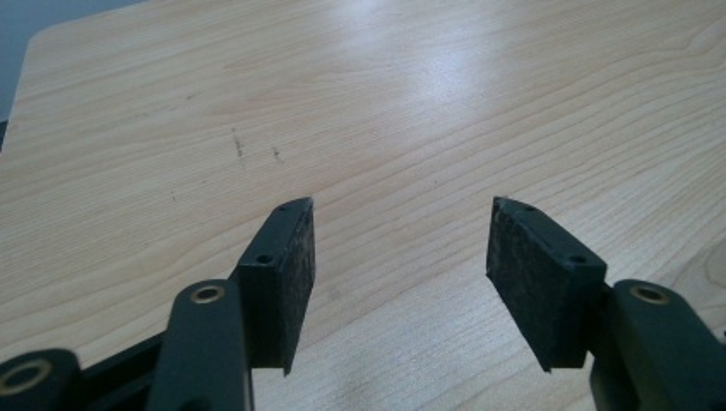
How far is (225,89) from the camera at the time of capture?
27.4 centimetres

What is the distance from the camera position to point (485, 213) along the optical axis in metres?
0.187

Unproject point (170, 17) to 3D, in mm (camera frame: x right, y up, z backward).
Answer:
(-187, 182, -358)

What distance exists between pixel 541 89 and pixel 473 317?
0.547ft

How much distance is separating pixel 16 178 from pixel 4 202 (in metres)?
0.020

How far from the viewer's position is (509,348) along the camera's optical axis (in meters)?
0.145

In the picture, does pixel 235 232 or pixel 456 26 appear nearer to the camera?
pixel 235 232

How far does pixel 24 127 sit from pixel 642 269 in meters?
0.392

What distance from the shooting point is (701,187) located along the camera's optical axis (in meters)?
0.184

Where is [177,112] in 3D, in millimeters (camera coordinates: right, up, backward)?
(-132, 66, -263)

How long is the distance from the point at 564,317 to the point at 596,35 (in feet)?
0.944

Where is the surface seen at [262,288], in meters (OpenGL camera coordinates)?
(-0.020, -0.016, -0.072)

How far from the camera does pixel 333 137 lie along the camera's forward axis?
0.232m

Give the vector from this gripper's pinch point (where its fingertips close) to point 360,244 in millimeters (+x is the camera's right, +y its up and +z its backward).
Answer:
(-11, -11, -68)

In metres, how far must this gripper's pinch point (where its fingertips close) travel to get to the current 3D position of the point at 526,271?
0.041

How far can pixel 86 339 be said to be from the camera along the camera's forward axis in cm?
16.3

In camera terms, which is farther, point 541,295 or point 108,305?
point 108,305

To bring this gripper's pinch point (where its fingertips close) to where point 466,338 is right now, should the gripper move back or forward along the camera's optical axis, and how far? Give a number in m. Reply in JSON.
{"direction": "forward", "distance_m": 0.036}

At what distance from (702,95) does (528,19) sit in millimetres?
132

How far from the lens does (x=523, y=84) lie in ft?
0.811

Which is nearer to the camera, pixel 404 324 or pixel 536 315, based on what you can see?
pixel 536 315

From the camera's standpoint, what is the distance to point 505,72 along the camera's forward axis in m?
0.257

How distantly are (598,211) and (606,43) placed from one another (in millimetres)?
161

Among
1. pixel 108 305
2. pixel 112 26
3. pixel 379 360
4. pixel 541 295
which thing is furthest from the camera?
pixel 112 26

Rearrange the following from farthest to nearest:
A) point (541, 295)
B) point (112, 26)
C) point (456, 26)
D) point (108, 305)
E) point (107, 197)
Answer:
point (112, 26)
point (456, 26)
point (107, 197)
point (108, 305)
point (541, 295)

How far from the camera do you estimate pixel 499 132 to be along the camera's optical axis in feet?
0.726

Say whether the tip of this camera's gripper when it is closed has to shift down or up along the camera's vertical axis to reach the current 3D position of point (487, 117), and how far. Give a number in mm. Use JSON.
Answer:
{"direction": "up", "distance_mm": 62}
